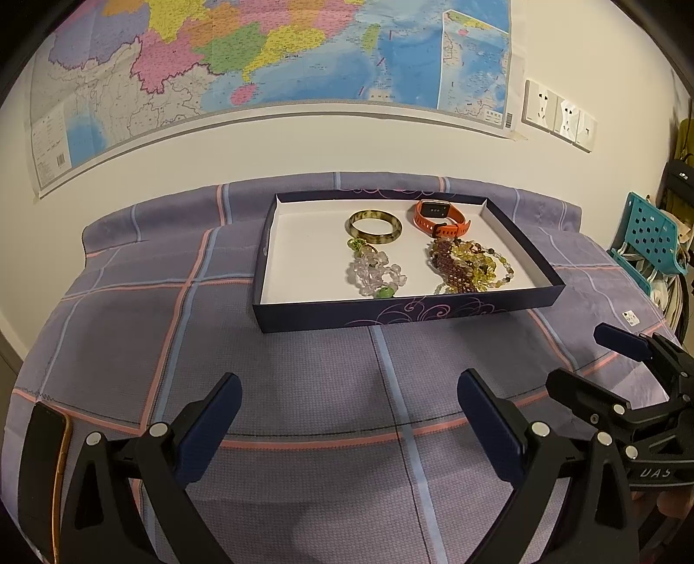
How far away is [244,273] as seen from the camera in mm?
245

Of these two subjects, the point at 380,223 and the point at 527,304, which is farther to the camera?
the point at 380,223

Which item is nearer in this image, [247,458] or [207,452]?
[207,452]

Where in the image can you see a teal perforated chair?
(651,234)

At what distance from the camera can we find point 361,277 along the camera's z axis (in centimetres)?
24.1

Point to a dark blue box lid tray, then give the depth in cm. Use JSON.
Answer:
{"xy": [513, 231], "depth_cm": 28.7}

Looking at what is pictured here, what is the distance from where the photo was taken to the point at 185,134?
279mm

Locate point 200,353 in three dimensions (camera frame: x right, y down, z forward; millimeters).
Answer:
(-112, 41, 178)

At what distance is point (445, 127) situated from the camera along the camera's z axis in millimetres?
331

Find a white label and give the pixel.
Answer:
(631,319)

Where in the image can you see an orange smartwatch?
(440, 216)

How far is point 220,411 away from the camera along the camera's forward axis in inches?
3.35

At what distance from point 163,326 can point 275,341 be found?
0.352 ft

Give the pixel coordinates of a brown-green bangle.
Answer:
(375, 227)

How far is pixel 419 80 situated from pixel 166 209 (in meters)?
0.42

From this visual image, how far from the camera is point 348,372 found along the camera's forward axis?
0.18m

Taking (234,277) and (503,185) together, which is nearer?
(234,277)

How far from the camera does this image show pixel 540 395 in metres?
0.15

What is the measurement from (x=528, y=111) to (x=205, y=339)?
579mm

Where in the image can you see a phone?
(46, 469)

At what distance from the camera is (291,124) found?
0.31 meters

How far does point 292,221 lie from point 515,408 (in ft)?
0.97

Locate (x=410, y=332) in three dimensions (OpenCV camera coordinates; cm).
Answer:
(5.0, 2.6, 20.3)
